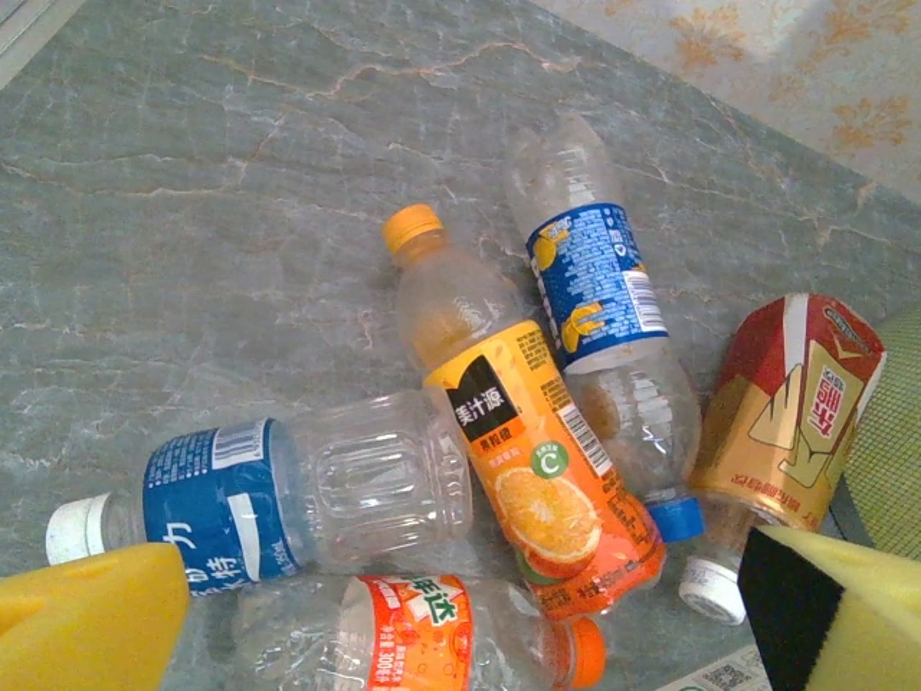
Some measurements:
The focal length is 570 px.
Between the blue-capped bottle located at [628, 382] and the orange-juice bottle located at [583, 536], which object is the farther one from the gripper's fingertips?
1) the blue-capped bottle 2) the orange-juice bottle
1)
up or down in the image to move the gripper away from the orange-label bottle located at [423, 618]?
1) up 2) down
1)
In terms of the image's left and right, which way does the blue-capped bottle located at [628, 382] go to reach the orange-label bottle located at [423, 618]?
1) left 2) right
1)
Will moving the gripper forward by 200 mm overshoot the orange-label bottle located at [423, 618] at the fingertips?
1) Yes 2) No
1)
